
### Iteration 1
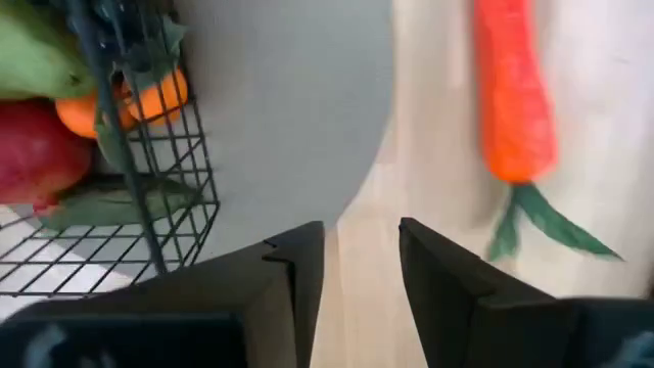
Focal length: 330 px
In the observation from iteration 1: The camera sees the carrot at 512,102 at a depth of 16.8cm.

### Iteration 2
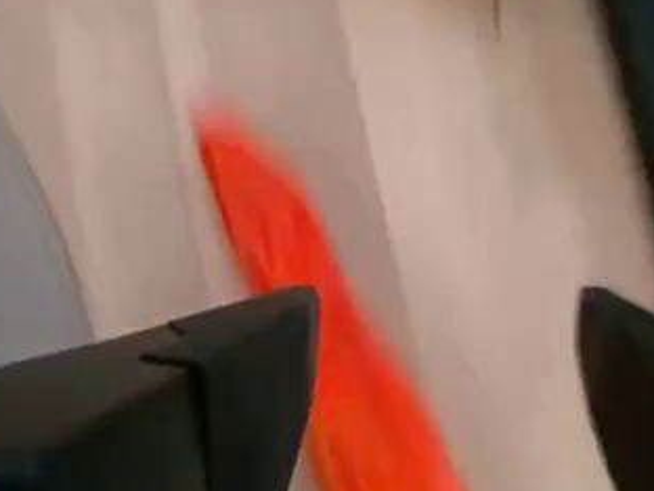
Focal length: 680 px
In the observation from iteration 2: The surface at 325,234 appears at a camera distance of 18.2cm.

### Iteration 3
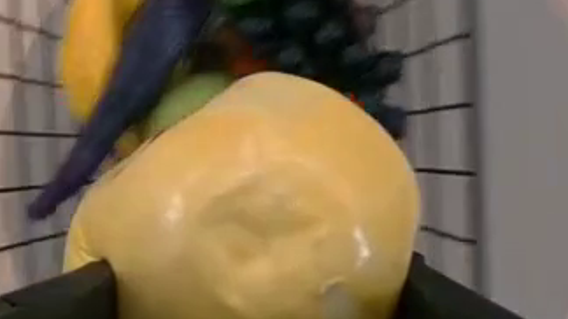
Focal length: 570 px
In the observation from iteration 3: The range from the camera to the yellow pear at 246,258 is 9.3cm.
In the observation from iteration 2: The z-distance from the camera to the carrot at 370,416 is 17.0cm.

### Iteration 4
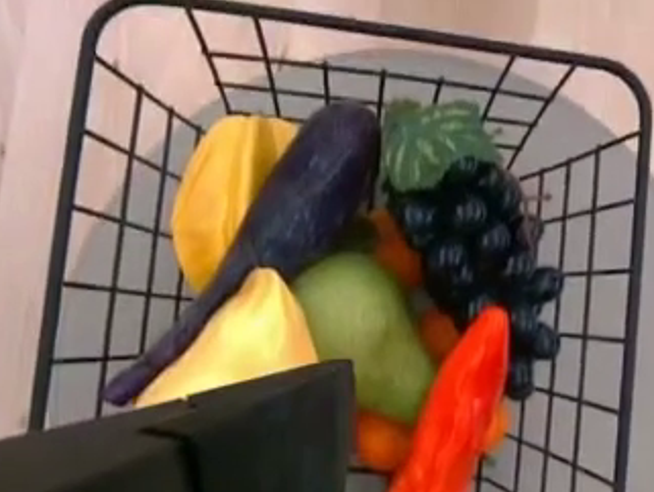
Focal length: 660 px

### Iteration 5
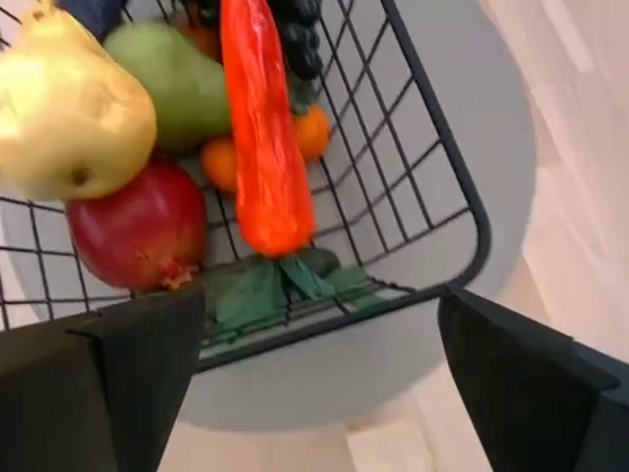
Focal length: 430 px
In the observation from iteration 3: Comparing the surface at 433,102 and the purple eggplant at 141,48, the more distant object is the surface at 433,102.
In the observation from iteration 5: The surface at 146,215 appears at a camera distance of 22.3cm.
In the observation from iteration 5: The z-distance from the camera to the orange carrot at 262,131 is 21.6cm.
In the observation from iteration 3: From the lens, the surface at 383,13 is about 37.5cm away.
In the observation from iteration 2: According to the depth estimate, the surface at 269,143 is 18.5cm from the camera.
